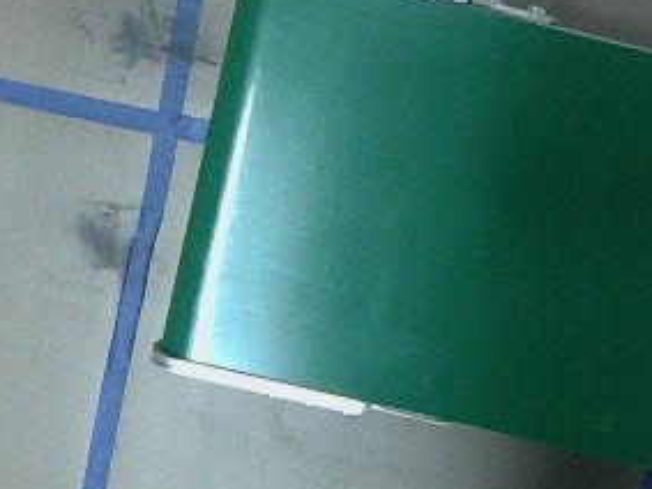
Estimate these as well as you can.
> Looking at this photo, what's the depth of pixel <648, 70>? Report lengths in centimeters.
Depth: 36.7 centimeters.
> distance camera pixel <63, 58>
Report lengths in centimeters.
About 45.9 centimeters.
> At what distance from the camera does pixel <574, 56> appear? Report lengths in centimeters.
Maybe 37.0 centimeters.
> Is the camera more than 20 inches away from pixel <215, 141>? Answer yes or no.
No
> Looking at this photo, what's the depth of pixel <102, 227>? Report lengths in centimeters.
I'd say 47.0 centimeters.
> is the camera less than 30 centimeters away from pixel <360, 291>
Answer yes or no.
No
